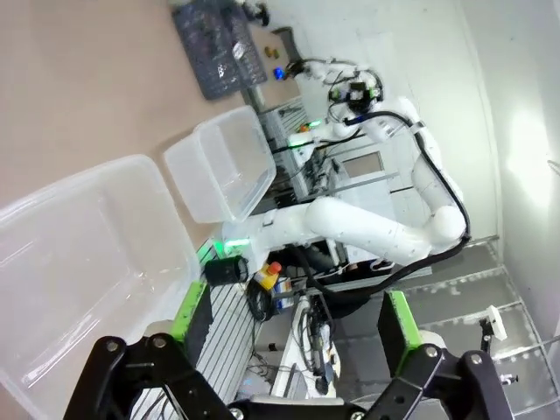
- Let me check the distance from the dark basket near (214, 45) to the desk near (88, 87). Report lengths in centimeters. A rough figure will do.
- 38 cm
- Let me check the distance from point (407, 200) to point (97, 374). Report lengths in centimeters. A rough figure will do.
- 314 cm
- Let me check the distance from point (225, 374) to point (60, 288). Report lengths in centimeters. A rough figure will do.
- 63 cm
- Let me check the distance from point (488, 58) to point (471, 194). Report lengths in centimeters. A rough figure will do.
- 139 cm
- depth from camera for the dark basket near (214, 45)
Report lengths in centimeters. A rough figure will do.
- 70 cm
